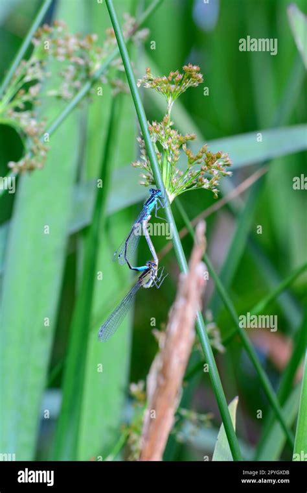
Is the gap between the camera and the green plant stem at 83,314 smaller than 10cm?
Answer: Nope.
Is the mating damselfly pair nearer the camera than point 203,178 is?
Answer: Nope.
From the camera's point of view, is the damselfly at 129,299 more than 52cm away?
Answer: Nope.
What's the as-the-crow-flies distance from the mating damselfly pair at 145,270 to the green plant stem at 83,314, in cm? Reply in plain English.
Answer: They're about 2.8cm apart.
